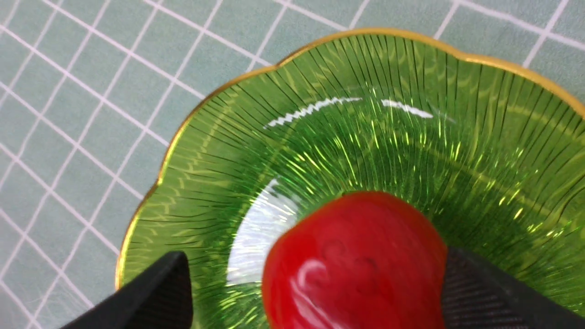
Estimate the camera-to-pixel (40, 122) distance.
32.5 centimetres, roughly.

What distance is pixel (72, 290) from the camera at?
The depth is 28.1 centimetres.

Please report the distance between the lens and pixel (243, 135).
Around 21.7 centimetres.

